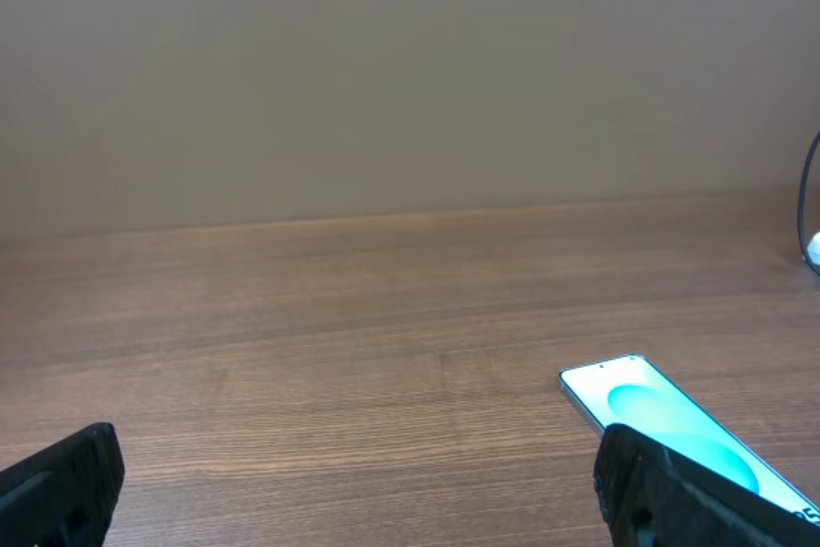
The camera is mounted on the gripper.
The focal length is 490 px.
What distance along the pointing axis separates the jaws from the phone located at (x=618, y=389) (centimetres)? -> 19
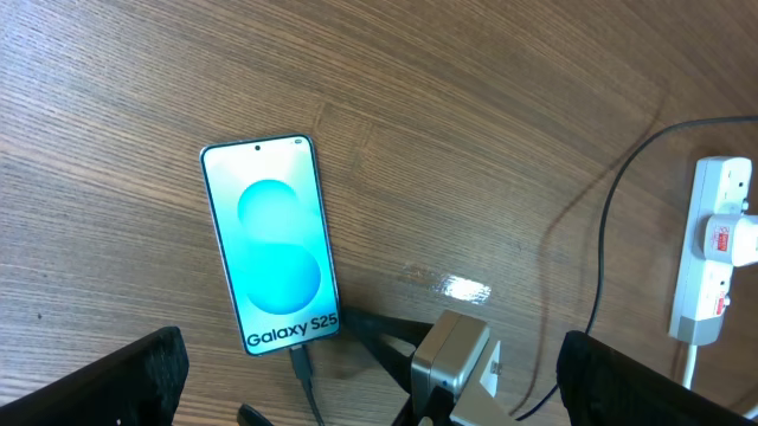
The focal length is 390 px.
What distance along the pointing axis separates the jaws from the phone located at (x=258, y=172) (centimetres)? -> 16
